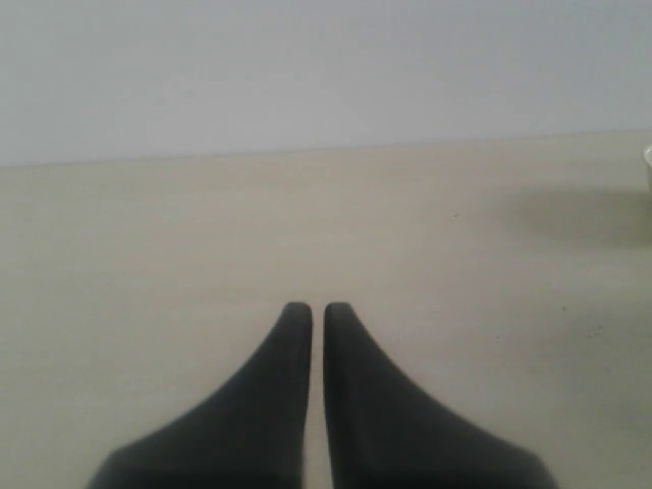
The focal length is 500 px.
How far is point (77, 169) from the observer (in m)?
0.663

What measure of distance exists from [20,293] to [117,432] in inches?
7.89

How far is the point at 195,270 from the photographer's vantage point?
18.34 inches

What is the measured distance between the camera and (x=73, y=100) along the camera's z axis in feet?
2.055

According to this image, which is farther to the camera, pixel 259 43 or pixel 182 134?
pixel 182 134

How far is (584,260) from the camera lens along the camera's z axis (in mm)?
450

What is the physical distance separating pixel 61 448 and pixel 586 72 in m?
0.677

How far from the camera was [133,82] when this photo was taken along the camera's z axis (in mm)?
617

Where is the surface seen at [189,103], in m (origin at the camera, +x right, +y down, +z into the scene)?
(-0.169, -0.150, 0.635)

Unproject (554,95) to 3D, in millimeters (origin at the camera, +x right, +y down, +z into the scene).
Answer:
(298, -164, 654)

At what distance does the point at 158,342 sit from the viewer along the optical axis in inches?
15.34

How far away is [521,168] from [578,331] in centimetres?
27.5

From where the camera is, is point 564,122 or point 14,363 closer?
point 14,363

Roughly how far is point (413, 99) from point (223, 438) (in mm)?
628

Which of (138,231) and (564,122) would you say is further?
(564,122)

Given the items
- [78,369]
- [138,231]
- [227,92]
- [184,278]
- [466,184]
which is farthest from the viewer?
[227,92]

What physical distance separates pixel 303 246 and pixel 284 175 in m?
0.158

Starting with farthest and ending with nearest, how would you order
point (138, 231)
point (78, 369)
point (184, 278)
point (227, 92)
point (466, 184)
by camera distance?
point (227, 92)
point (466, 184)
point (138, 231)
point (184, 278)
point (78, 369)

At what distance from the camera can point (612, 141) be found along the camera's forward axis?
0.658m

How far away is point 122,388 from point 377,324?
190 millimetres

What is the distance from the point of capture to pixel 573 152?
2.084ft

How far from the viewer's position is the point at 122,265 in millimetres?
478

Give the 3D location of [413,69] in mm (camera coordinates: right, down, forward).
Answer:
(111, -189, 626)
